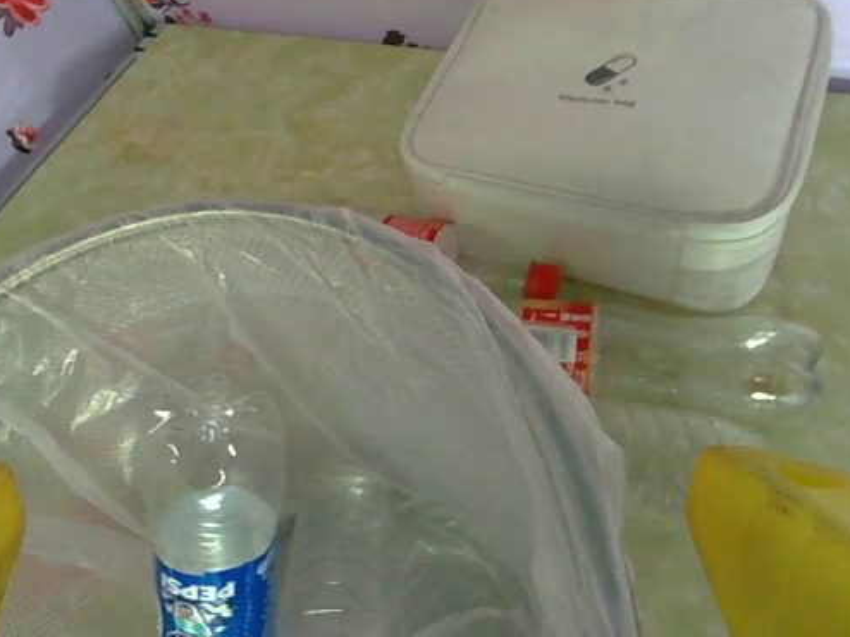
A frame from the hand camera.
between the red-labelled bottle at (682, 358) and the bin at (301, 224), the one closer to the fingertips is the bin.
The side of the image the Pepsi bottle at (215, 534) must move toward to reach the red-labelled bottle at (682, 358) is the right.
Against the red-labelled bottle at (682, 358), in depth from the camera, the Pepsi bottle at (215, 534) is closer.
